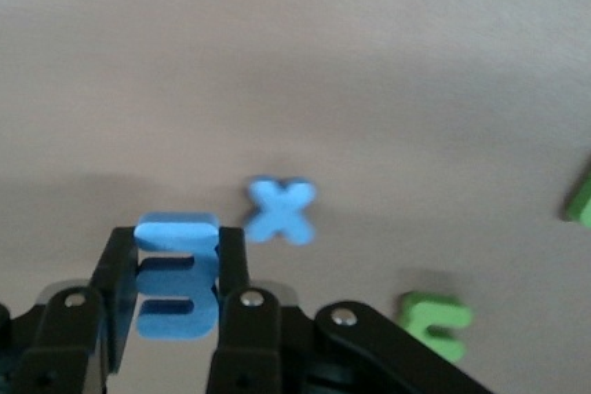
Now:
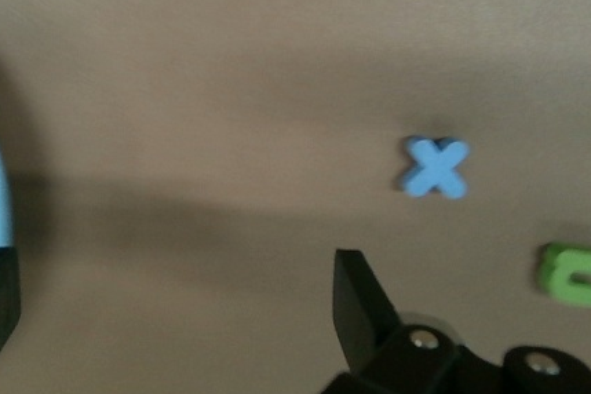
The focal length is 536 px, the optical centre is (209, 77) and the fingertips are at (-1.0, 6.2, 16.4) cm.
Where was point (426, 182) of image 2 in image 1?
[269, 226]
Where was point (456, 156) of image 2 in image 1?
[302, 198]
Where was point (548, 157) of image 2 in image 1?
[404, 200]
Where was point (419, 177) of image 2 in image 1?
[262, 221]
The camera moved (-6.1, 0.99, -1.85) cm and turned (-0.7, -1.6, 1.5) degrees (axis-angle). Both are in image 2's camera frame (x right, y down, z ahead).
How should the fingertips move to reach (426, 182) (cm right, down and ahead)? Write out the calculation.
Same point in image 1: (269, 226)
Lens distortion: small
Corrected for the turn = (269, 226) rotated by (0.7, 1.6, -1.5) degrees = (288, 218)
Parallax in x = 288 − 426 = -138 px
Pixels from centre = 288 − 209 = 79 px
Depth = (focal length × move right − pixels from centre × move ahead) ÷ parallax = (536 × (-6.1) − 79 × (-1.85)) ÷ (-138) = (-3269.6 − (-146.15)) ÷ (-138) = -3123.45 ÷ (-138) = 22.6 cm
Right of the camera = (x − centre x) × depth ÷ focal length = (426 − 209) × 22.6 ÷ 536 = 9.1 cm
Down from the camera = (y − centre y) × depth ÷ focal length = (182 − 77) × 22.6 ÷ 536 = 4.4 cm
Offset = (right, down, depth) − fingertips = (9.1, 4.4, 22.6) − (-1.0, 6.2, 16.4) = (10.1, -1.8, 6.2) cm
Between the fingers? no
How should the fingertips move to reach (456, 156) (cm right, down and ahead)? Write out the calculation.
Same point in image 1: (302, 198)
Lens distortion: small
Corrected for the turn = (302, 198) rotated by (0.7, 1.6, -1.5) degrees = (320, 189)
Parallax in x = 320 − 456 = -136 px
Pixels from centre = 320 − 209 = 111 px
Depth = (focal length × move right − pixels from centre × move ahead) ÷ parallax = (536 × (-6.1) − 111 × (-1.85)) ÷ (-136) = (-3269.6 − (-205.35)) ÷ (-136) = -3064.25 ÷ (-136) = 22.5 cm
Right of the camera = (x − centre x) × depth ÷ focal length = (456 − 209) × 22.5 ÷ 536 = 10.4 cm
Down from the camera = (y − centre y) × depth ÷ focal length = (156 − 77) × 22.5 ÷ 536 = 3.3 cm
Offset = (right, down, depth) − fingertips = (10.4, 3.3, 22.5) − (-1.0, 6.2, 16.4) = (11.4, -2.9, 6.1) cm
Between the fingers? no
